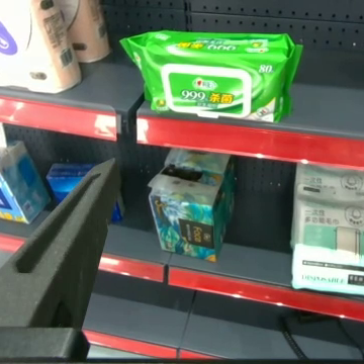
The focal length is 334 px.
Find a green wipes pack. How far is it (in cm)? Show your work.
Location: (208, 75)
Opposite edges: (141, 74), (292, 78)
Span in the image = √((292 − 141)² + (78 − 74)²) = 151 px
Actual span ≈ 19.4 cm
Depth = focal length × actual span ÷ span in the image = 334 × 19.4 ÷ 151 = 42.9 cm
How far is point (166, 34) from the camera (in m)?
0.431
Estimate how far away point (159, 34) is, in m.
0.434
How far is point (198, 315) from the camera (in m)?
0.986
